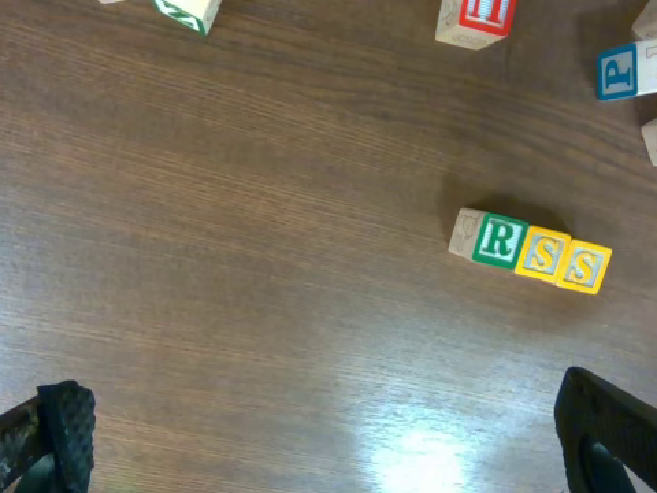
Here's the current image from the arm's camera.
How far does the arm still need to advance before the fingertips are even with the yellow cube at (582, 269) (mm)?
168
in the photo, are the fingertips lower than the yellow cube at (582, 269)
yes
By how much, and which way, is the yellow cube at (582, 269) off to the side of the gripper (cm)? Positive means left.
-16.8
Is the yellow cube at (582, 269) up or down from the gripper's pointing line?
down
